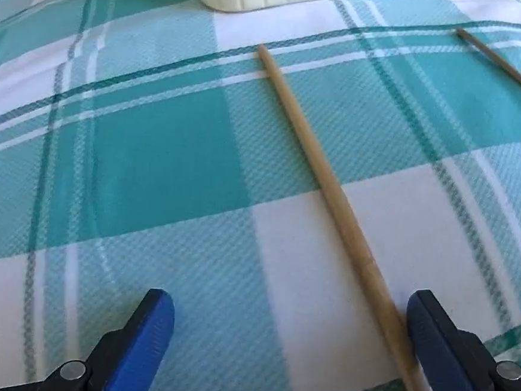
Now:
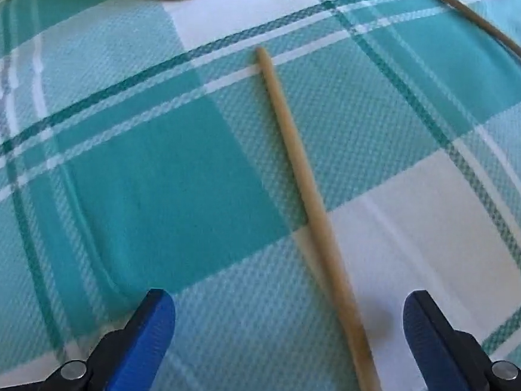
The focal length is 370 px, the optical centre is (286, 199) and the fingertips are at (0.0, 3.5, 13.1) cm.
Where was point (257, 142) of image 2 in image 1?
[250, 127]
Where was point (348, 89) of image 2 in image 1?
[349, 99]
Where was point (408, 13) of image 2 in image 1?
[431, 46]
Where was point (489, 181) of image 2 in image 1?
[475, 204]
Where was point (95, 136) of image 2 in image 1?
[124, 102]
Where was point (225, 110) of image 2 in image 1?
[232, 100]
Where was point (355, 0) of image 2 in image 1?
[383, 30]
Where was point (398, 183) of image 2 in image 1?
[371, 185]
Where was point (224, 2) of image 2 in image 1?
[264, 18]
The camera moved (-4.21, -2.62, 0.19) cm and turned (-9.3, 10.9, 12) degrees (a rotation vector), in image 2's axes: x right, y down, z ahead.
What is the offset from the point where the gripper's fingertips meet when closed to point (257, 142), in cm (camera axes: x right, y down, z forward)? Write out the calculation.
In image 1: (250, 127)
Lens distortion: small
Without the rotation = (250, 127) rotated by (9.3, -10.9, -12) degrees = (151, 76)
Disparity in x = 151 - 257 = -106 px
Pixels from centre = 151 - 286 = -135 px
Depth = (focal length × move right - pixels from centre × move ahead) / disparity = (370 × (-4.21) - (-135) × 0.19) / (-106) = (-1557.7 - (-25.65)) / (-106) = -1532.05 / (-106) = 14.5 cm
Right of the camera = (x - centre x) × depth / focal length = (257 - 286) × 14.5 / 370 = -1.1 cm
Down from the camera = (y - centre y) × depth / focal length = (142 - 199) × 14.5 / 370 = -2.2 cm
From the fingertips = (right, down, depth) - fingertips = (-1.1, -2.2, 14.5) - (0.0, 3.5, 13.1) = (-1.1, -5.7, 1.4) cm
If I closed now, would that point be between the fingertips? no
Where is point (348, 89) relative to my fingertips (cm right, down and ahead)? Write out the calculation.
In image 1: (349, 99)
Lens distortion: small
Without the rotation = (349, 99) rotated by (9.3, -10.9, -12) degrees = (250, 28)
Disparity in x = 250 - 348 = -98 px
Pixels from centre = 250 - 286 = -36 px
Depth = (focal length × move right - pixels from centre × move ahead) / disparity = (370 × (-4.21) - (-36) × 0.19) / (-98) = (-1557.7 - (-6.84)) / (-98) = -1550.86 / (-98) = 15.8 cm
Right of the camera ≈ 2.8 cm
Down from the camera ≈ -4.9 cm
From the fingertips = (right, down, depth) - fingertips = (2.8, -4.9, 15.8) - (0.0, 3.5, 13.1) = (2.8, -8.4, 2.7) cm
If I closed now, would that point be between the fingertips? no
